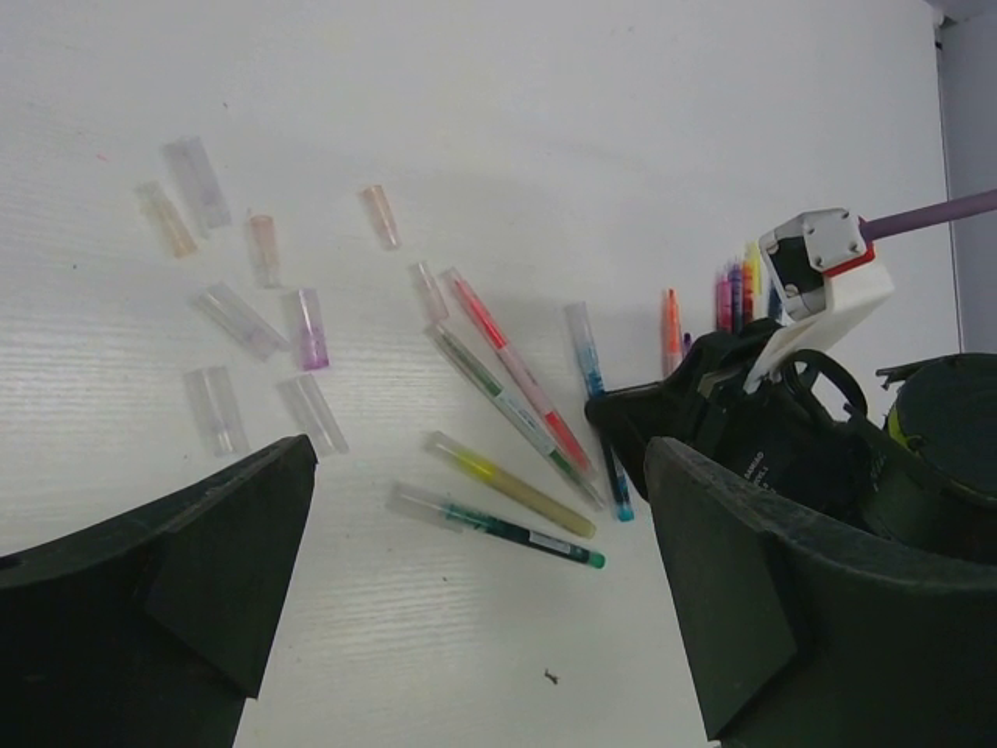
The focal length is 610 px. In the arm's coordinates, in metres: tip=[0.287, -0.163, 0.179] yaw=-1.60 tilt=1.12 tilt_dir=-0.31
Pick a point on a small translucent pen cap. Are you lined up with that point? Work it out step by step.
Small translucent pen cap: at (209, 385)
Going straight down, the gripper lands at: (317, 464)
Error right in the image ≈ -0.050 m
Error up in the image ≈ 0.036 m
Image right, in the arm's axes = (cos(yaw), sin(yaw)) = (cos(-1.60), sin(-1.60)) = (-0.029, -1.000)
Image up, in the arm's axes = (-sin(yaw), cos(yaw)) = (1.000, -0.029)
Move = error right × image right + error up × image up = -0.050 × (-0.029, -1.000) + 0.036 × (1.000, -0.029) = (0.037, 0.049) m
Goal = tip + move = (0.287, -0.163) + (0.037, 0.049) = (0.324, -0.114) m
Length of the move = √(0.037² + 0.049²) = 0.061 m
Lined up (within 0.02 m)? 0.061 ≥ 0.02, so no
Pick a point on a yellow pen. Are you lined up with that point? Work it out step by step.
Yellow pen: at (465, 458)
Going straight down, the gripper lands at: (317, 464)
Error right in the image ≈ 0.078 m
Error up in the image ≈ 0.003 m
Image right, in the arm's axes = (cos(yaw), sin(yaw)) = (cos(-1.60), sin(-1.60)) = (-0.029, -1.000)
Image up, in the arm's axes = (-sin(yaw), cos(yaw)) = (1.000, -0.029)
Move = error right × image right + error up × image up = 0.078 × (-0.029, -1.000) + 0.003 × (1.000, -0.029) = (0.001, -0.078) m
Goal = tip + move = (0.287, -0.163) + (0.001, -0.078) = (0.288, -0.241) m
Length of the move = √(0.001² + (-0.078)²) = 0.078 m
Lined up (within 0.02 m)? 0.078 ≥ 0.02, so no
